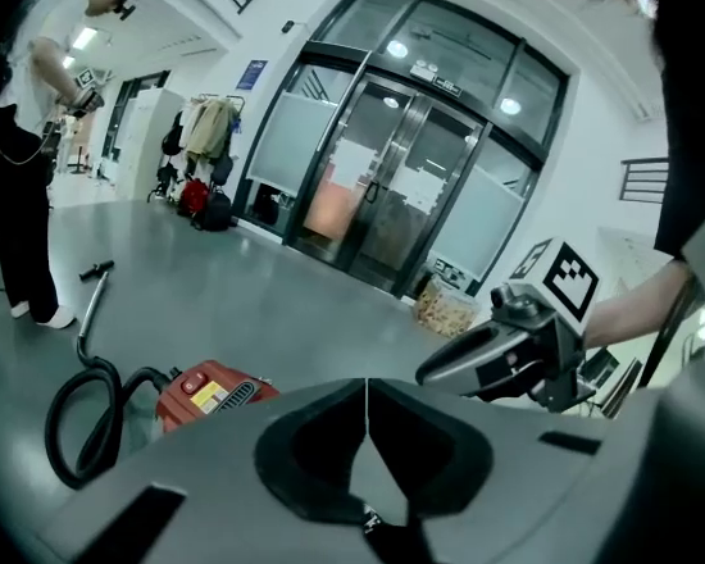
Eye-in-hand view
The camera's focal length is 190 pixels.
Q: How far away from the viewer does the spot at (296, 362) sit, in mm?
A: 1041 mm
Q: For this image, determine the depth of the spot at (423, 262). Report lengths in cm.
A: 234.2 cm
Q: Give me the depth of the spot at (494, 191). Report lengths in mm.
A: 1974 mm
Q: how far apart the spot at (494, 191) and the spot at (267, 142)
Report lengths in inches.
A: 118.9 in
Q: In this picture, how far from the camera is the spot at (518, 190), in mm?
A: 1929 mm
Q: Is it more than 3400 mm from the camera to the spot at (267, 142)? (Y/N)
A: N
